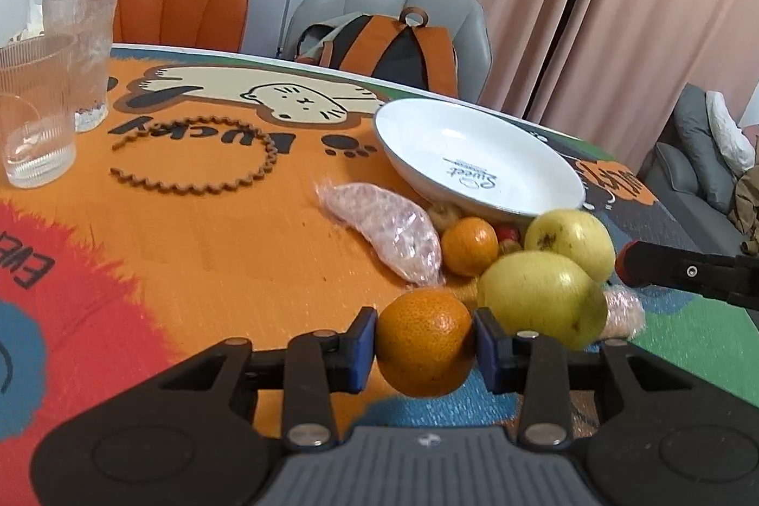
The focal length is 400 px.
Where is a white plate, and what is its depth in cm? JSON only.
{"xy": [463, 156], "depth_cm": 41.1}
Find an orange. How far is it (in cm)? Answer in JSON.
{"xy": [424, 337], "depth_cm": 12.3}
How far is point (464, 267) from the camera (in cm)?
25.5
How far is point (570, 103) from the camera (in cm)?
171.8
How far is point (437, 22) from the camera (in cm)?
86.9
